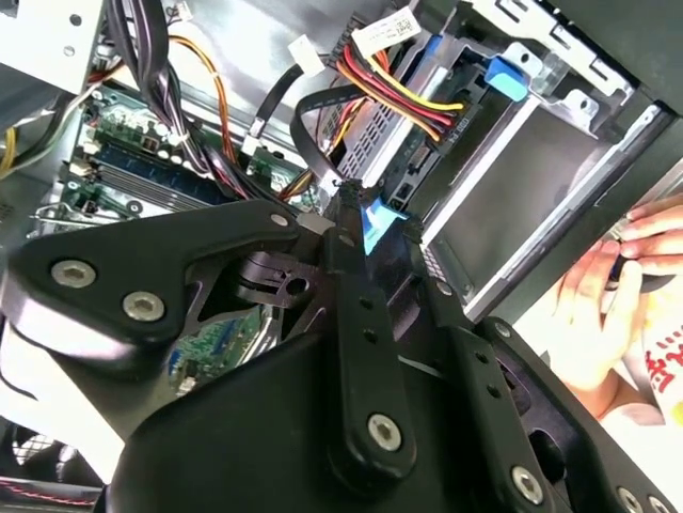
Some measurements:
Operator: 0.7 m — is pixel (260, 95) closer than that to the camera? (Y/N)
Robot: Y
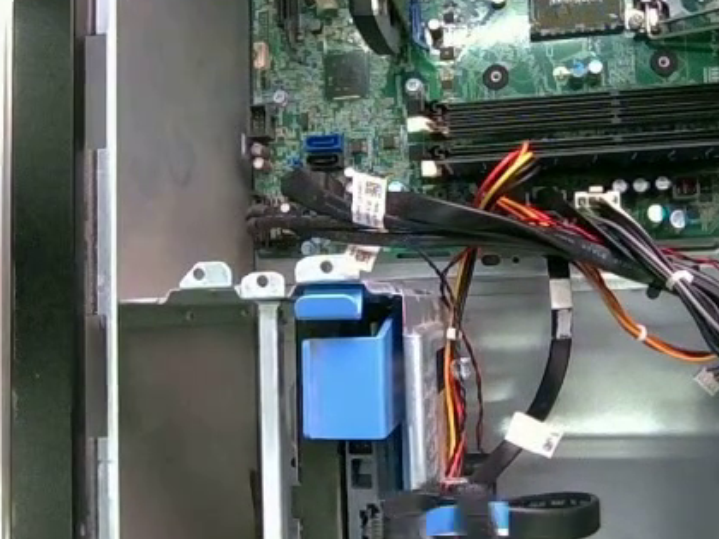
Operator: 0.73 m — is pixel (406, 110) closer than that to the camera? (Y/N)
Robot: Y
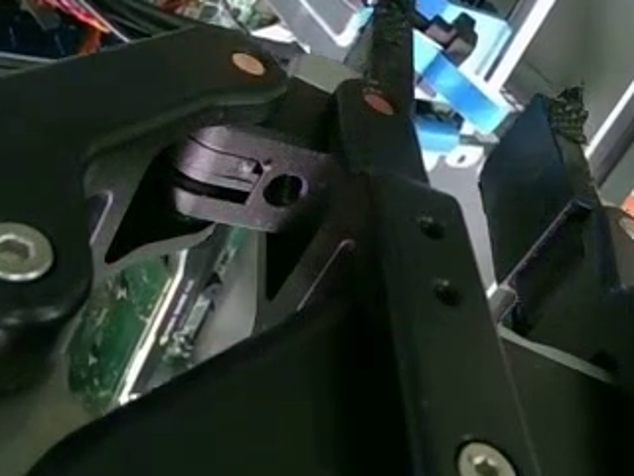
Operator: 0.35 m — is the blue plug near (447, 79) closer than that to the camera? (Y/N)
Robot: Y
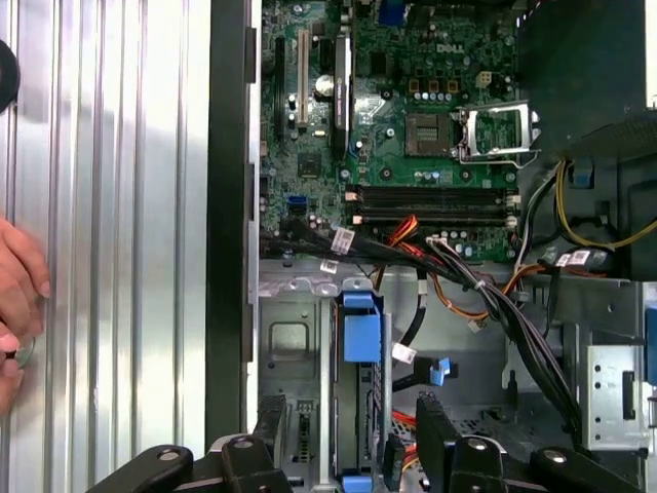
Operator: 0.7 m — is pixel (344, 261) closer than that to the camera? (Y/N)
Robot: Y
